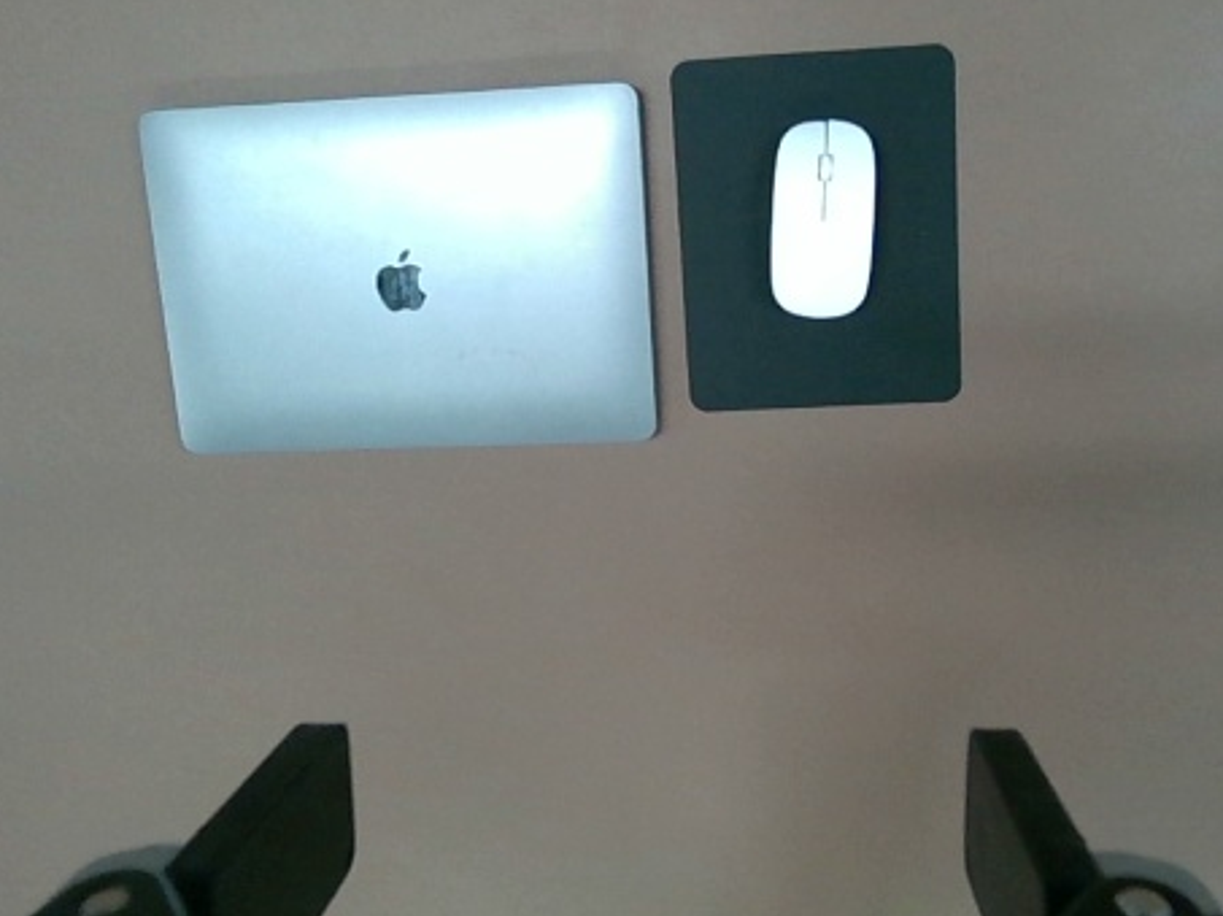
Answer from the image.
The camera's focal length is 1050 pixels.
The white mouse at 827,160 — how wide is it in reality? Tell me briefly. Close to 5.8 centimeters.
The silver laptop at 395,268 — how wide is it in reality? Tell me briefly. Close to 21.1 centimeters.
How long is the white mouse at 827,160 from one end to the other? Tell me briefly. Estimated 11.3 centimeters.
From end to end, how long is the silver laptop at 395,268? Tell me briefly. About 30.5 centimeters.
